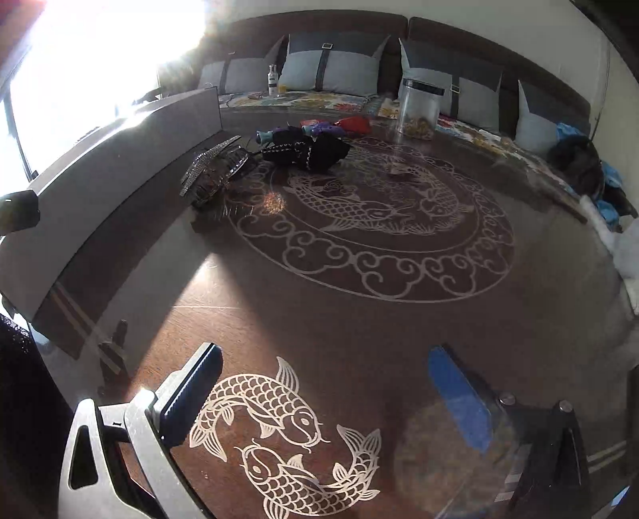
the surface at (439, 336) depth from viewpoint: 15 cm.
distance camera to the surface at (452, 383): 8 cm.
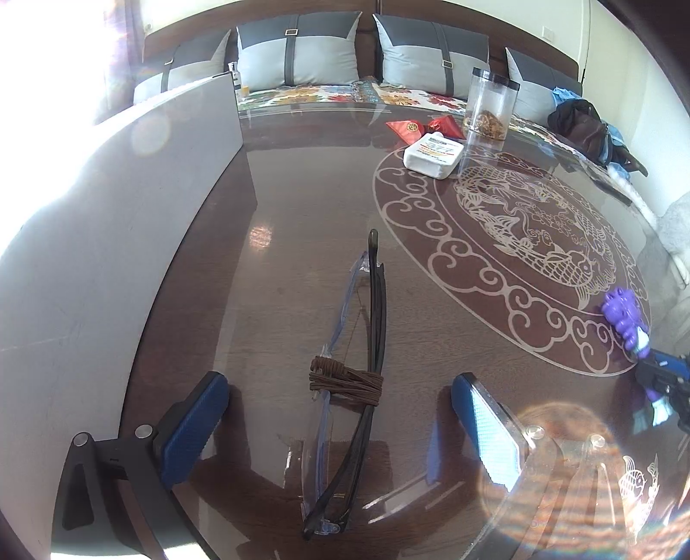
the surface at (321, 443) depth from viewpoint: 10 cm.
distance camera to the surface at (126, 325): 11 cm.
